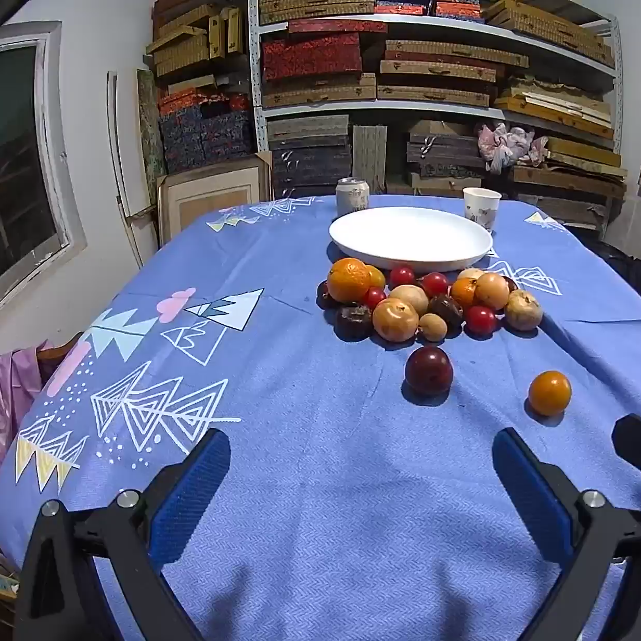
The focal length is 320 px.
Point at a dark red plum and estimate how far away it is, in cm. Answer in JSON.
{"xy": [428, 371], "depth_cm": 25.0}
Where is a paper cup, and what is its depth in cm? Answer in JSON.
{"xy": [482, 207], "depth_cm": 50.7}
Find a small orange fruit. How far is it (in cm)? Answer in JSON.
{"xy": [549, 392], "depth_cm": 23.0}
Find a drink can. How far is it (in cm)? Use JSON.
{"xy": [352, 196], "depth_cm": 55.3}
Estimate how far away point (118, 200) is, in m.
1.094
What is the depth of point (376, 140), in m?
1.297
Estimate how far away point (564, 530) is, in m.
0.056
